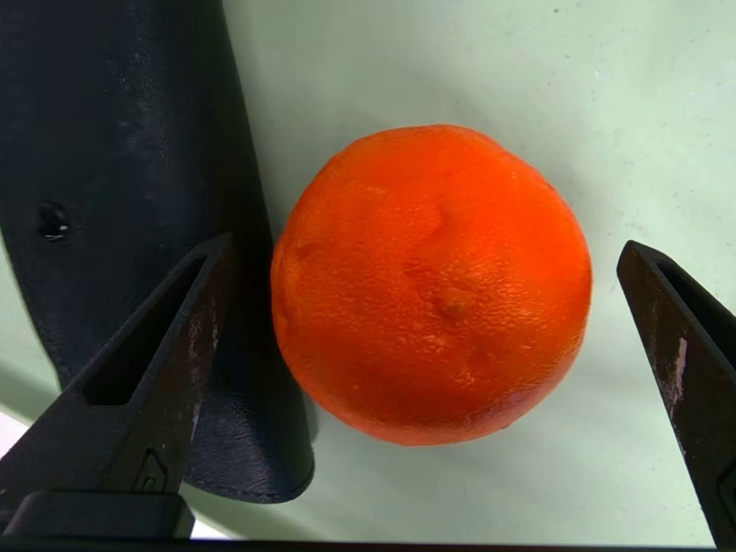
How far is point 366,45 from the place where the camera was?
0.494 feet

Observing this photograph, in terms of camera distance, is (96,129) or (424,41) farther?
(424,41)

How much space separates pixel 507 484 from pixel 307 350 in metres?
0.108

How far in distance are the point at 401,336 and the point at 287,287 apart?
0.025 m

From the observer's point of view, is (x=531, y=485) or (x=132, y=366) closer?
(x=132, y=366)

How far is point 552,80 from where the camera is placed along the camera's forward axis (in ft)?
0.483

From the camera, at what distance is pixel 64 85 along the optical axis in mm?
121

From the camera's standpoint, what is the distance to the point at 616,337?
15.7 centimetres

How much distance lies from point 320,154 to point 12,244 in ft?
0.284

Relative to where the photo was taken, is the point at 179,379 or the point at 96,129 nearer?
the point at 179,379

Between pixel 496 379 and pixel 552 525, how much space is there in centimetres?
11.1

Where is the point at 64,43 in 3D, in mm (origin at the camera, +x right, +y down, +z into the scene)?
(-72, -55, 119)

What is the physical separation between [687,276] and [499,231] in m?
0.043

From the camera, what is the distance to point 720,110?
14.4 centimetres

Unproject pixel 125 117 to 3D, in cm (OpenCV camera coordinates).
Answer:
(-5.8, -3.8, 12.0)

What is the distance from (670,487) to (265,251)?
153 mm

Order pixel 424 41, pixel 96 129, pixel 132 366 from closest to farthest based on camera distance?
pixel 132 366 → pixel 96 129 → pixel 424 41

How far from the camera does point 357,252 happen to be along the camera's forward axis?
89mm

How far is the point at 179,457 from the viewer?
85mm

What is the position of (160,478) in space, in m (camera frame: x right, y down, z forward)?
(-0.032, 0.031, 0.077)

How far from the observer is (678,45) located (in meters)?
0.143

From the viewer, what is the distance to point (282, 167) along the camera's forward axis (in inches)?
6.23

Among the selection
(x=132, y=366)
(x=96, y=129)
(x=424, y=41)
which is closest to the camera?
(x=132, y=366)
